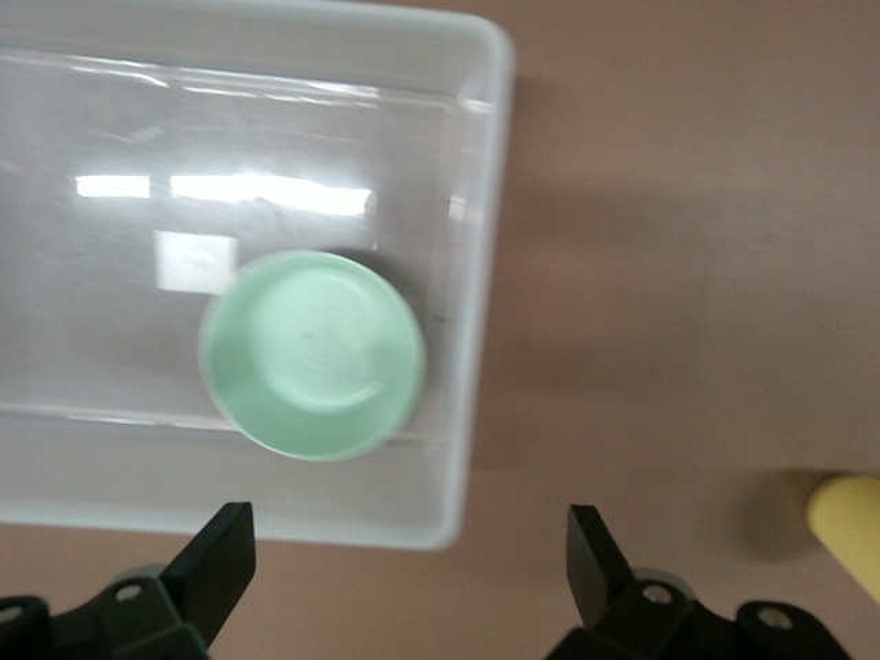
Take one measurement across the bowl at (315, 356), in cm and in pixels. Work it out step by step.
Real size ≈ 12.8 cm
Opposite edges: (212, 305), (415, 406)
Size in the image = √((415 − 212)² + (406 − 305)²) = 227 px
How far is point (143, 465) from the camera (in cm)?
30.9
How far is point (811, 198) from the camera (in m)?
0.329
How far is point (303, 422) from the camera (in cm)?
33.3
